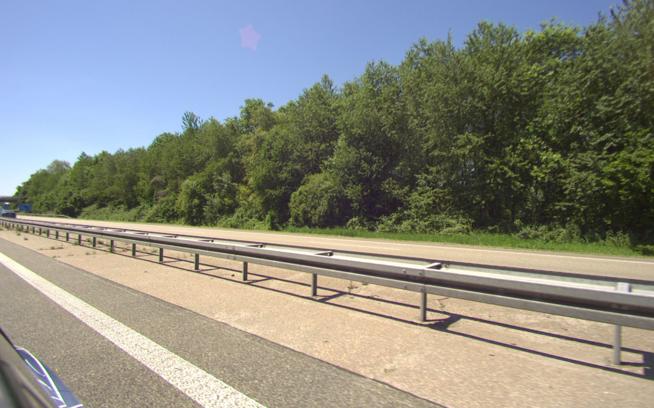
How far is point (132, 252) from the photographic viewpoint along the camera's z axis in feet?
38.5

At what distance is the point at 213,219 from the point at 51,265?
136 ft

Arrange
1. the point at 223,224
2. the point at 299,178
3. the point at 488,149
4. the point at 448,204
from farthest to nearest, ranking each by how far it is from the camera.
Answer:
the point at 223,224, the point at 299,178, the point at 448,204, the point at 488,149

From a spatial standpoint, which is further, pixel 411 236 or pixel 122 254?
pixel 411 236

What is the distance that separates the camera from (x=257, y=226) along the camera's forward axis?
43532 mm

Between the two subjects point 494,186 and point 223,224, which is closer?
point 494,186

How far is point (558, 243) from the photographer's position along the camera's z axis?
73.6 ft

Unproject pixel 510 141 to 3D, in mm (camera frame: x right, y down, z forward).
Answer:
(13271, -4353, 25167)

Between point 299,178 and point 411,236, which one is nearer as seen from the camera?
point 411,236

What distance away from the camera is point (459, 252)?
52.2 ft

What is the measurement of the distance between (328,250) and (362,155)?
57.7 ft

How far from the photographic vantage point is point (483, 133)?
83.7 ft

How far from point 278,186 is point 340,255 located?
25952mm

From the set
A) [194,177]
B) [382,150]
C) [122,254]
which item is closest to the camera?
[122,254]

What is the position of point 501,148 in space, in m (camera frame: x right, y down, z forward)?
(13.30, -4.08, 26.57)

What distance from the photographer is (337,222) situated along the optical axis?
3313 cm

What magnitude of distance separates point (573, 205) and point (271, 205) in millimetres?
27691

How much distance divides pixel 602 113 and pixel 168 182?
62.6 meters

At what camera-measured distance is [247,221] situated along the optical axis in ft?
148

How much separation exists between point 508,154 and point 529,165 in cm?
167

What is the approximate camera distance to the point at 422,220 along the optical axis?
28328mm

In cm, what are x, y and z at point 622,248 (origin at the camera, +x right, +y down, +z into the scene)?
(1658, 243, 1966)

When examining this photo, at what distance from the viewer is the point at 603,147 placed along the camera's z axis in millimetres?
22551
